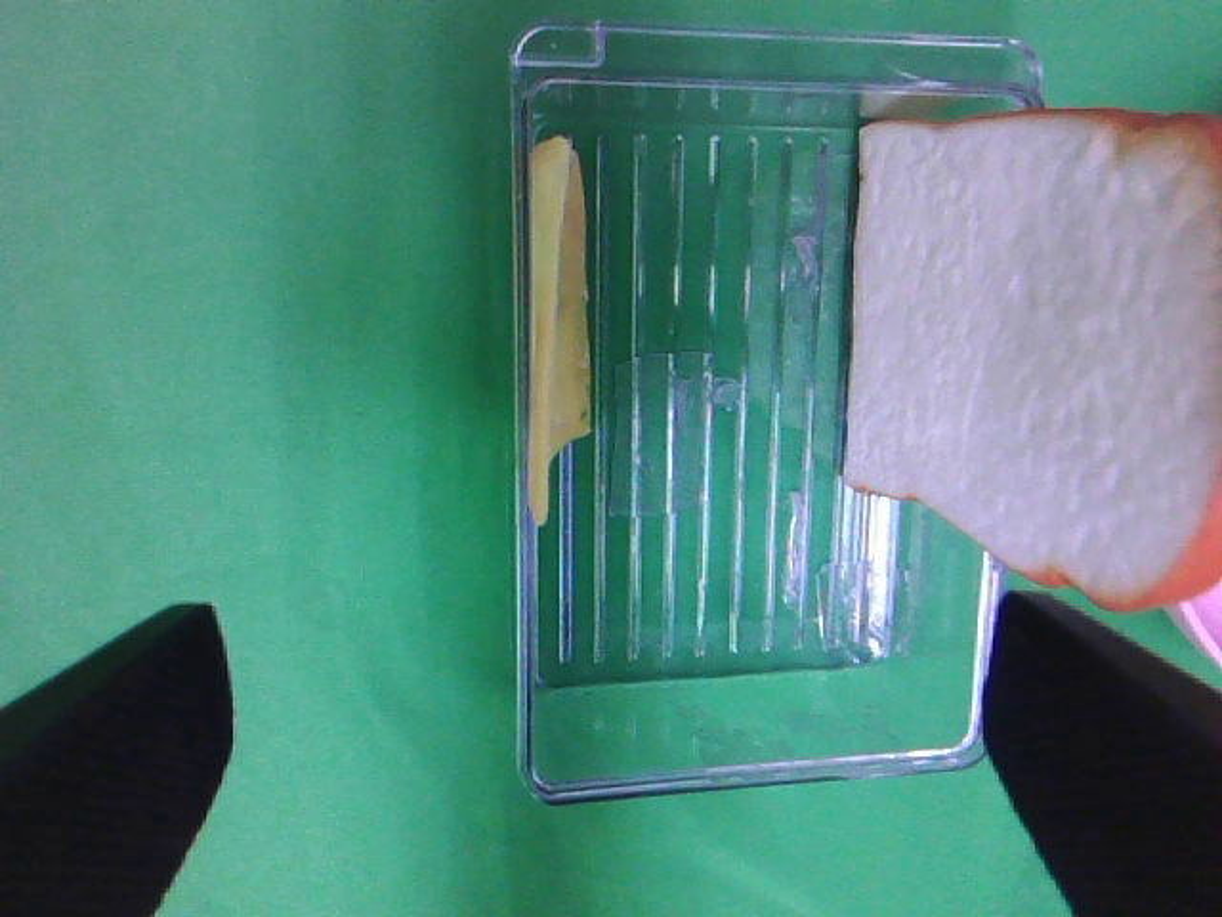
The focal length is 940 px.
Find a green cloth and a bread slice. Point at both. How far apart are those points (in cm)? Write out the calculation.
Green cloth: at (256, 400), depth ≈ 26.9 cm
Bread slice: at (1037, 363), depth ≈ 21.1 cm
Offset across the image ≈ 19.5 cm
Depth offset = 26.9 − 21.1 = 5.8 cm
Straight-line distance = √(offset across the image² + depth offset²) = √(19.5² + 5.8²) = 20.3 cm
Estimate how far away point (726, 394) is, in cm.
29.2
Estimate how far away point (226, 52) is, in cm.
25.2
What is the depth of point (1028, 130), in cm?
21.1
